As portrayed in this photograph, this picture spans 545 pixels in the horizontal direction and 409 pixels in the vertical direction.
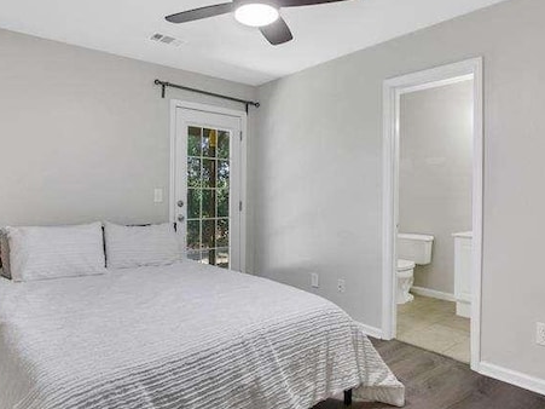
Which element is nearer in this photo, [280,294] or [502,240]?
[280,294]

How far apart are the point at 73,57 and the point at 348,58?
235cm

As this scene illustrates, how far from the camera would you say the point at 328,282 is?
3.73 meters

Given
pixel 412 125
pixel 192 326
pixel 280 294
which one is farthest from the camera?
pixel 412 125

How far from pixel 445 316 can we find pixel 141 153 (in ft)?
10.9

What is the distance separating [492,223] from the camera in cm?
263

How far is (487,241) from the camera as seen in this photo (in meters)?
2.65

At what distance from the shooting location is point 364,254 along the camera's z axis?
342cm

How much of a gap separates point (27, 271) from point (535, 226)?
3.21 metres

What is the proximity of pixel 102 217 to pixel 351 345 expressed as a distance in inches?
94.4

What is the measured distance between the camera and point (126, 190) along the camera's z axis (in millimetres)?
3549

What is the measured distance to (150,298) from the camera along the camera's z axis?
84.7 inches

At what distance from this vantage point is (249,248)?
451cm

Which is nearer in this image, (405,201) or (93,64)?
(93,64)

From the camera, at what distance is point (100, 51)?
3.36 meters

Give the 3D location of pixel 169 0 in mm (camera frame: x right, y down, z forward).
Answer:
(-658, -1301, 2485)

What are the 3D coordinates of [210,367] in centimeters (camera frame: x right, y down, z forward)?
(-24, 64, 154)

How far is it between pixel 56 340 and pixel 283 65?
3.09 metres

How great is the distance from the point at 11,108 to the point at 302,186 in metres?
2.58

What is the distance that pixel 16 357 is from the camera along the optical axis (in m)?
1.46

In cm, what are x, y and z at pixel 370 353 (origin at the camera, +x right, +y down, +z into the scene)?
(54, 82, 219)

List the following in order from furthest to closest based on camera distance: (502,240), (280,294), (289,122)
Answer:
(289,122) > (502,240) > (280,294)
